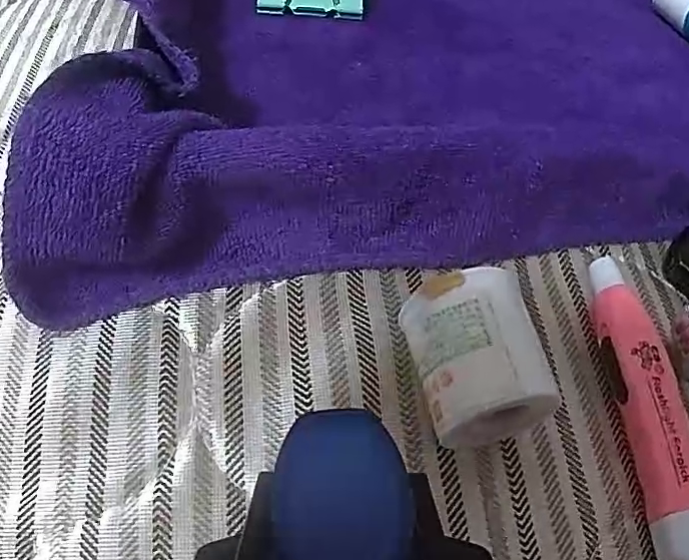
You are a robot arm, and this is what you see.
Question: Using depth, how far is pixel <688, 6> from pixel <611, 341>?
A) 43.0 centimetres B) 162.2 centimetres C) 22.1 centimetres D) 83.5 centimetres
Answer: C

Question: What distance separates pixel <139, 518> from the camera?
A) 17.6 centimetres B) 7.9 centimetres C) 26.2 centimetres D) 11.7 centimetres
Answer: D

Question: Estimate how far pixel <304, 16> lies from pixel <139, 518> in the physical scene.
A) 18.9 centimetres B) 12.1 centimetres C) 7.7 centimetres D) 29.7 centimetres
Answer: A

Question: Distance between pixel <13, 294> and pixel <40, 480> please
A) 4.4 centimetres B) 2.9 centimetres
Answer: A

Question: Range to pixel <304, 16>?
A) 52.9 centimetres B) 34.5 centimetres C) 22.5 centimetres
Answer: C

Question: does pixel <40, 480> exceed 20 centimetres in distance from the camera
A) Yes B) No
Answer: B

Question: Say the depth of pixel <688, 6>.
A) 40.4 centimetres B) 25.9 centimetres C) 62.9 centimetres D) 16.6 centimetres
Answer: B

Question: Quick one: depth of pixel <267, 509>?
A) 4.8 centimetres B) 9.9 centimetres
Answer: B

